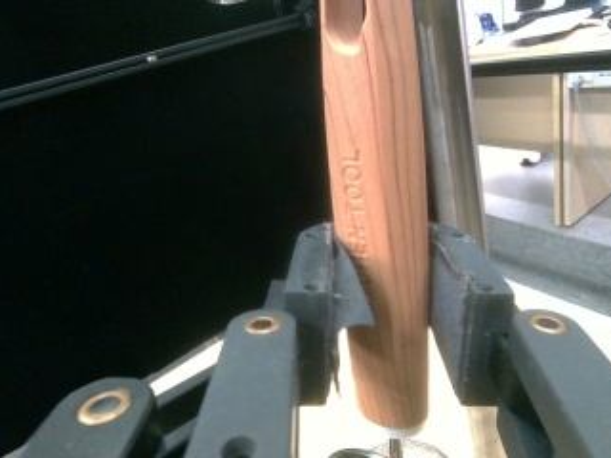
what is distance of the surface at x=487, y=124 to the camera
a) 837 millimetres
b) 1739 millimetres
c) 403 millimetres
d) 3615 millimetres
b) 1739 millimetres

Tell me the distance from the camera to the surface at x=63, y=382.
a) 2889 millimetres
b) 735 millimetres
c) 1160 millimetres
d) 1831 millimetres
c) 1160 millimetres

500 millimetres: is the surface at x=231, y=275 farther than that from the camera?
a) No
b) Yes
b) Yes

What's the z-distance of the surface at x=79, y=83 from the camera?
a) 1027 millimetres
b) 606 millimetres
a) 1027 millimetres

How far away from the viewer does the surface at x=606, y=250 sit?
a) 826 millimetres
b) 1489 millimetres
b) 1489 millimetres

